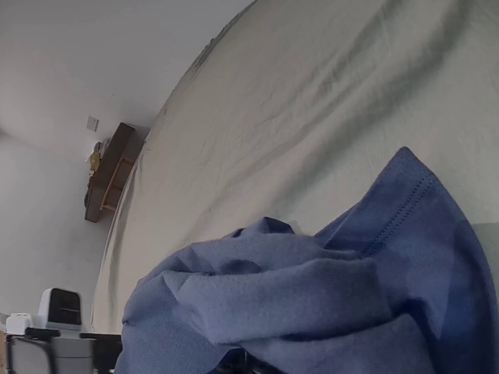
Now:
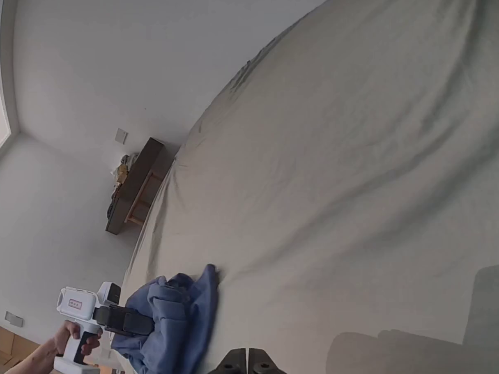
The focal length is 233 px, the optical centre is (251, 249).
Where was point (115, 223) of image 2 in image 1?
[93, 212]
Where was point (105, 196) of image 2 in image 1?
[81, 186]
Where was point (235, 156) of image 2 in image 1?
[180, 139]
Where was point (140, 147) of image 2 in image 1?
[111, 133]
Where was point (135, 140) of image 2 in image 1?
[106, 126]
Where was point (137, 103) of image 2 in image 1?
[105, 90]
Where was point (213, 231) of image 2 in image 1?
[156, 216]
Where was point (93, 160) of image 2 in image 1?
[68, 151]
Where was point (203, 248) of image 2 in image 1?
[149, 233]
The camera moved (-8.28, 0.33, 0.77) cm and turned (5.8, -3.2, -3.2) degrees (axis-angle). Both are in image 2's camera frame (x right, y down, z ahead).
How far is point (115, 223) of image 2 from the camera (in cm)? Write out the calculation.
Same point in image 1: (93, 212)
Lens distortion: too large to triangulate
Estimated depth ≈ 194.3 cm
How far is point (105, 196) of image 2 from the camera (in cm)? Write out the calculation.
Same point in image 1: (81, 186)
Lens distortion: too large to triangulate
Estimated depth ≈ 216.7 cm
